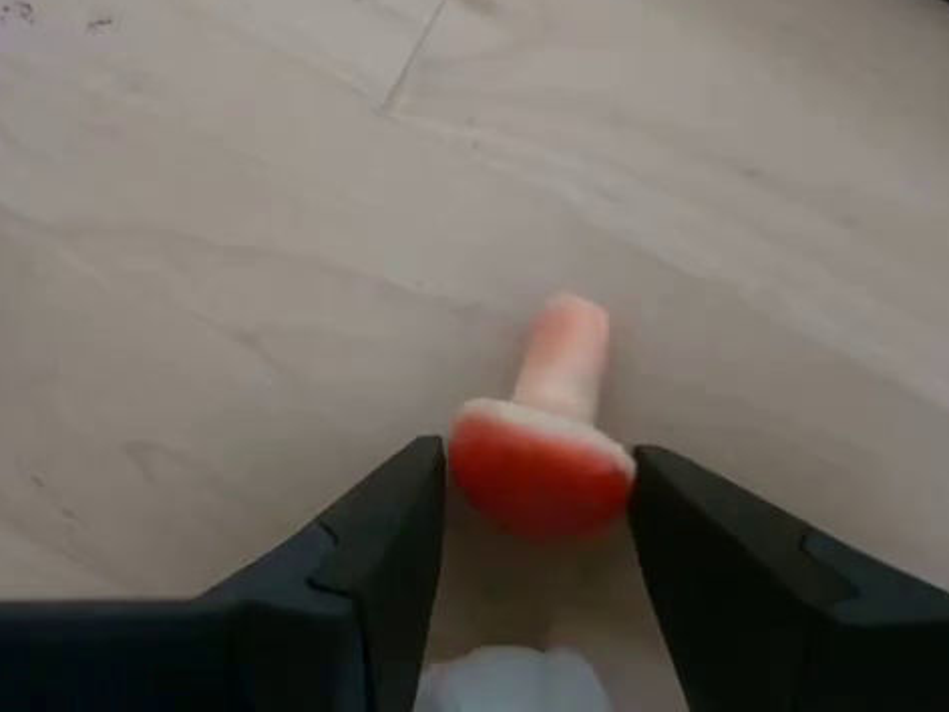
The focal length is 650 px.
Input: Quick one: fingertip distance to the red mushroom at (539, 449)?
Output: 1.7 centimeters
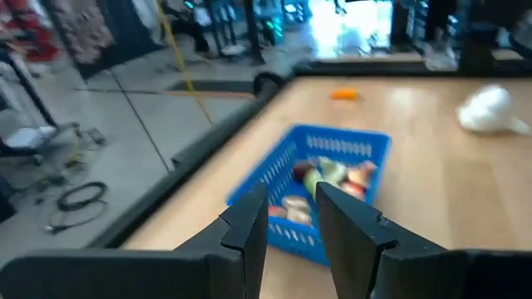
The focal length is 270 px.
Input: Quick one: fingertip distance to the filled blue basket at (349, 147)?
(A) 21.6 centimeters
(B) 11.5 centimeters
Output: A
